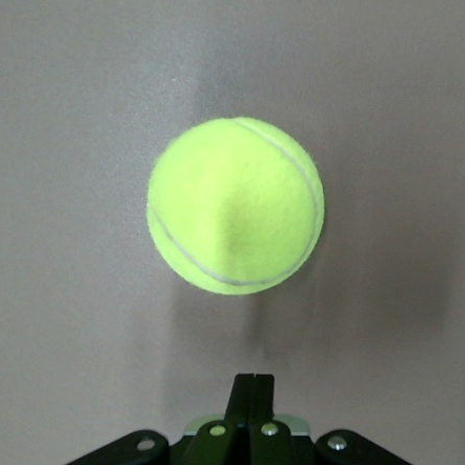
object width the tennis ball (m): 0.06
